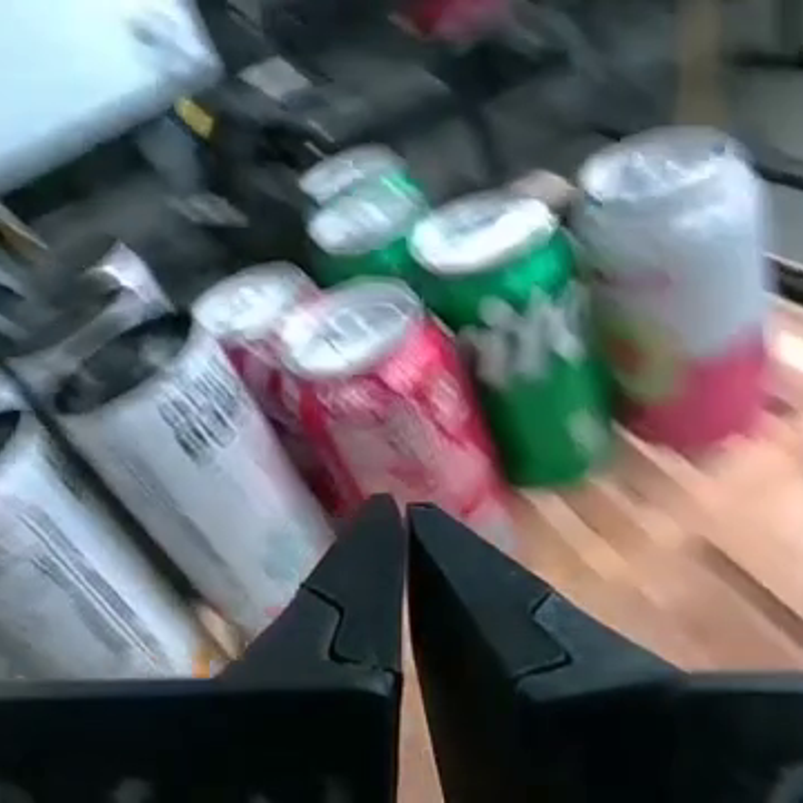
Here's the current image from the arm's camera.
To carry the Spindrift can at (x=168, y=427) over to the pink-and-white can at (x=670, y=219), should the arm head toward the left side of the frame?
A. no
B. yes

A

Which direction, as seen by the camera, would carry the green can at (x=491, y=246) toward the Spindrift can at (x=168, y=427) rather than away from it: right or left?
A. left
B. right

A

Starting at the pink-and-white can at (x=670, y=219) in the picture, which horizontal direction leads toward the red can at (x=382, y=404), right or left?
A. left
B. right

A

